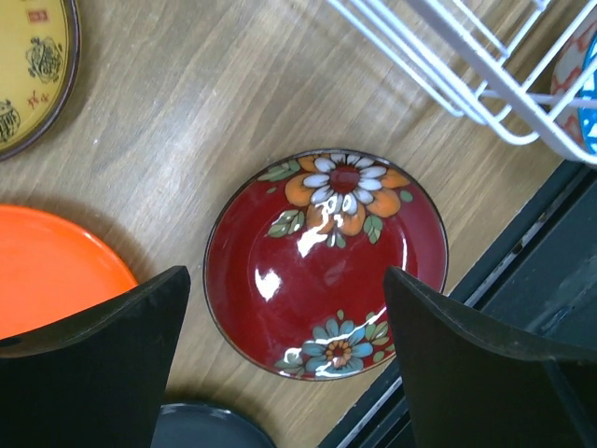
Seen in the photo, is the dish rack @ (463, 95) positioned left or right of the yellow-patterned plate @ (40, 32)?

right

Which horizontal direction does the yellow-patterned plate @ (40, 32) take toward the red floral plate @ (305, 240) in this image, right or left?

right

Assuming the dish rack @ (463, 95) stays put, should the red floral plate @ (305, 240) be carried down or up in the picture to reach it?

up

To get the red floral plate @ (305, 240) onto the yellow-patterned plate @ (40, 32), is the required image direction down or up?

up

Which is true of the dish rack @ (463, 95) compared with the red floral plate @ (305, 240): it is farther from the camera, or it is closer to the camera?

closer

